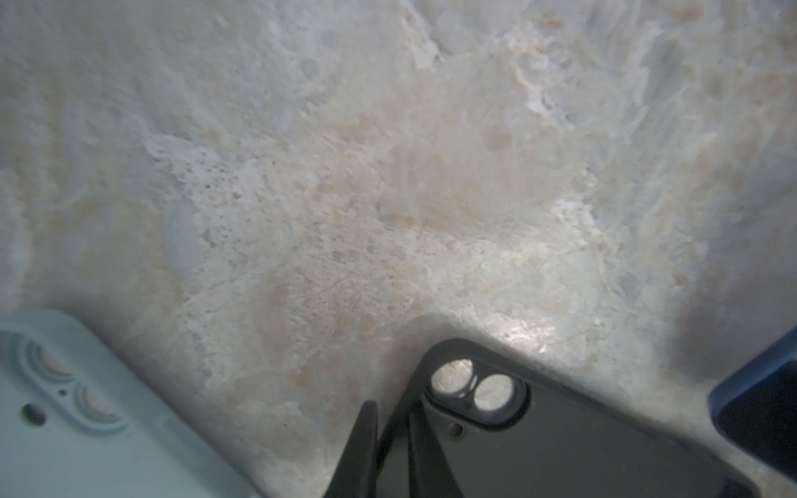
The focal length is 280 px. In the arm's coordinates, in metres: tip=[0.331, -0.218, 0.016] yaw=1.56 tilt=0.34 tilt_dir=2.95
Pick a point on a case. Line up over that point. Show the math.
Case: at (561, 445)
Where the gripper would land: (388, 408)
Offset right in the image ≈ 0.065 m
Offset up in the image ≈ -0.017 m
Image right, in the arm's axes = (cos(yaw), sin(yaw)) = (cos(1.56), sin(1.56)) = (0.011, 1.000)
Image up, in the arm's axes = (-sin(yaw), cos(yaw)) = (-1.000, 0.011)
Move = offset right · image right + offset up · image up = 0.065 · (0.011, 1.000) + (-0.017) · (-1.000, 0.011) = (0.018, 0.065) m
New position = tip + move = (0.331, -0.218) + (0.018, 0.065) = (0.349, -0.153) m
Distance to move = √(0.018² + 0.065²) = 0.067 m
Lined up already (within 0.02 m)? 0.067 ≥ 0.02, so no
